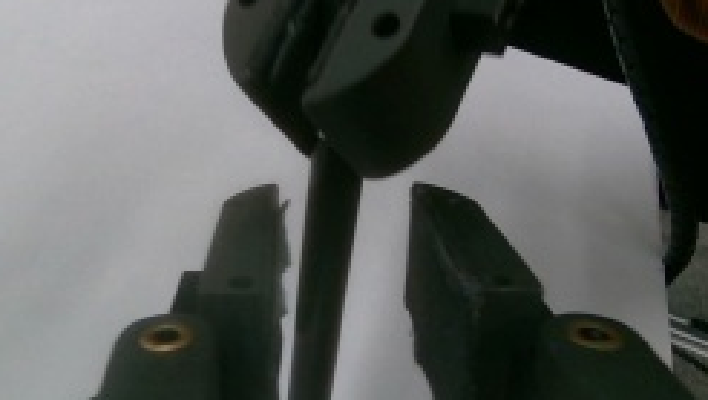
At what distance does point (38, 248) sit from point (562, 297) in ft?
0.742

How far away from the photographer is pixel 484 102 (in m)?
0.420

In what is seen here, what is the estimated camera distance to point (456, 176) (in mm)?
344

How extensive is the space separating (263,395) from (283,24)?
46mm

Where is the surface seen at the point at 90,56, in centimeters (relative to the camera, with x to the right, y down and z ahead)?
(-15.5, -8.5, 35.2)

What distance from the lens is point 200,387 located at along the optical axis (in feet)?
0.202

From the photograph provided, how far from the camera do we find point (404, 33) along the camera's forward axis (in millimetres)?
68

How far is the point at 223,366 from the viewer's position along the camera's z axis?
0.075 metres

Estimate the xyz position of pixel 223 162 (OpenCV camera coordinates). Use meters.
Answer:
(-0.066, -0.019, 0.307)

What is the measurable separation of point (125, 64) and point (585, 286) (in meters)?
0.274

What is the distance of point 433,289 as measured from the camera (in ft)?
0.303

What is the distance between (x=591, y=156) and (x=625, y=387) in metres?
0.354

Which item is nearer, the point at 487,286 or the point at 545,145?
the point at 487,286

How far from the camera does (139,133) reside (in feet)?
1.008

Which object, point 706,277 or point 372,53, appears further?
point 706,277

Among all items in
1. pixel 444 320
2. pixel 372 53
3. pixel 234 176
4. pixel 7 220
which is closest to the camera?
pixel 372 53

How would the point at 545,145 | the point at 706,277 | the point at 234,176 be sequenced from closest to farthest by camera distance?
1. the point at 234,176
2. the point at 545,145
3. the point at 706,277

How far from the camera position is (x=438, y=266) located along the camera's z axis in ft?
0.297

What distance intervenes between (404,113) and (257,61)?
0.060ft

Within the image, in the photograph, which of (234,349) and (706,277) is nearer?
(234,349)

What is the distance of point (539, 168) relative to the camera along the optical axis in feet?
1.221

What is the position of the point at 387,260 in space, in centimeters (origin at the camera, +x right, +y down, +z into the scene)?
(1.4, 2.7, 28.2)

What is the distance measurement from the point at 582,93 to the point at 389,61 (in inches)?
17.07
